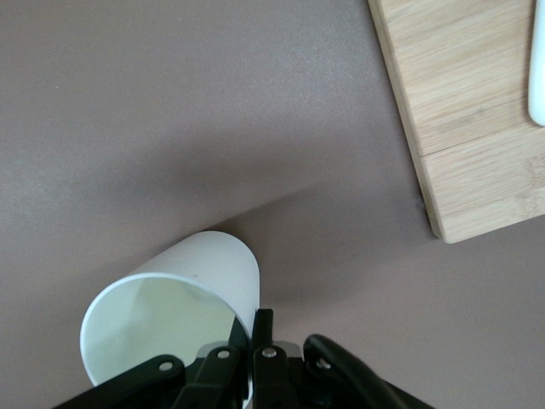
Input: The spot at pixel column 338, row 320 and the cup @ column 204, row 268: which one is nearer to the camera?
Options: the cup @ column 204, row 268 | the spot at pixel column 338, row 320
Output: the cup @ column 204, row 268
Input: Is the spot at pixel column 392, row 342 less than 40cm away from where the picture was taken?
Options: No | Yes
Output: Yes
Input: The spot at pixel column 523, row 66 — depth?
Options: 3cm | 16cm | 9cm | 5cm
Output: 16cm
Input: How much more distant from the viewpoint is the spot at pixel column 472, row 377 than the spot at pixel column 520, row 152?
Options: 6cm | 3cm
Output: 6cm
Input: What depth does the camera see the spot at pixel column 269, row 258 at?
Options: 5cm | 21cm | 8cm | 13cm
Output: 21cm
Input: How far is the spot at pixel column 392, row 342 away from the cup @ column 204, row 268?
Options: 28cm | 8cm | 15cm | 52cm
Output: 15cm
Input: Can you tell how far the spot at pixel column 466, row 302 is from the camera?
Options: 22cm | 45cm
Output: 22cm
